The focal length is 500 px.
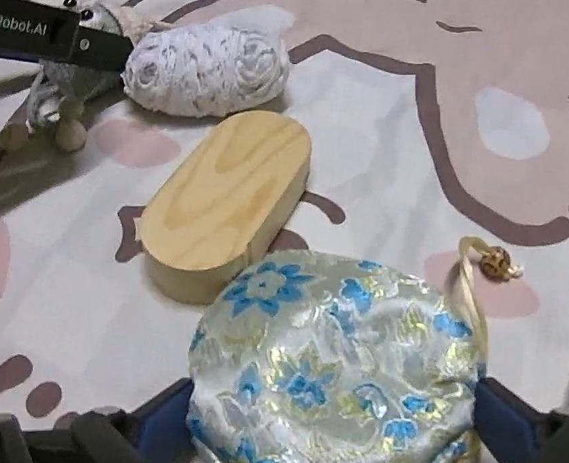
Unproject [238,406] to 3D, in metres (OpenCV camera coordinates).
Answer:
(-0.012, 0.043, 0.117)

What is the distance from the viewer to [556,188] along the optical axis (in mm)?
216

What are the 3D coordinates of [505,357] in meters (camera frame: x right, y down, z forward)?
(0.079, 0.045, 0.163)

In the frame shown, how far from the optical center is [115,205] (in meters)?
0.204

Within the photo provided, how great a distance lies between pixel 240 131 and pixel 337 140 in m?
0.049

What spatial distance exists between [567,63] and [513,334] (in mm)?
221

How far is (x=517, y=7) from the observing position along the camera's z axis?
33.5 cm

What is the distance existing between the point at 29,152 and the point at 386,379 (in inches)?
7.75

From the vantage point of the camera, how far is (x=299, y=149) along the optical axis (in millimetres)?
205

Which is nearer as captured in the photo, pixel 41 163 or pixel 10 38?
pixel 10 38

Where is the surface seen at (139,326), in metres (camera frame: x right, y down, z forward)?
(-0.052, 0.033, 0.170)

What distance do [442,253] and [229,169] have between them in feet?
0.296

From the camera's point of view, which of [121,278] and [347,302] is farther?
[121,278]

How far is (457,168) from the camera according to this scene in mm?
222

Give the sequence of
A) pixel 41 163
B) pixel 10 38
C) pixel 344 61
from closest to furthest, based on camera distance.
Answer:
1. pixel 10 38
2. pixel 41 163
3. pixel 344 61

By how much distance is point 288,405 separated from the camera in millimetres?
116

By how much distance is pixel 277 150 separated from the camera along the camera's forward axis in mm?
204

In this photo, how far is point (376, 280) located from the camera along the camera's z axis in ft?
0.435

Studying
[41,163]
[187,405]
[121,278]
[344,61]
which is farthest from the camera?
[344,61]

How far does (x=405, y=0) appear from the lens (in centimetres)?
33.2

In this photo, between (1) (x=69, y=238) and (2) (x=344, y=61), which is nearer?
(1) (x=69, y=238)

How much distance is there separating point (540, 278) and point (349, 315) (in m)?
0.105

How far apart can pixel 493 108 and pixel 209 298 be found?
0.184 meters
